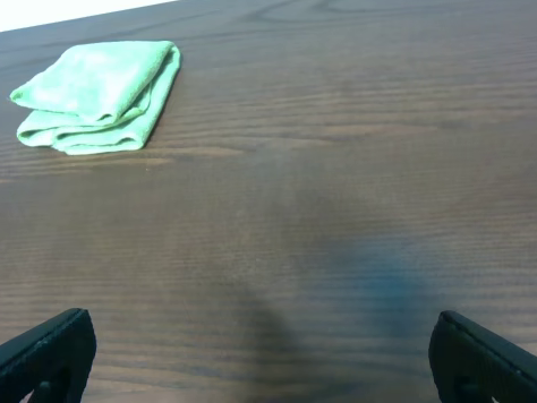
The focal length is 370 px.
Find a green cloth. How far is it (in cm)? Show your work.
Pixel: (95, 97)
Endpoints: (21, 105), (169, 91)
Span in pixels = √((169 - 21)² + (105 - 91)²) = 149 px
Physical span ≈ 14.5 cm
Distance from the camera = focal length · physical span / span in pixels = 370 · 14.5 / 149 = 36.0 cm
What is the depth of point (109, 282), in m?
0.25
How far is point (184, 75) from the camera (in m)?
0.41
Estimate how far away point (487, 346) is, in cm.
7.3
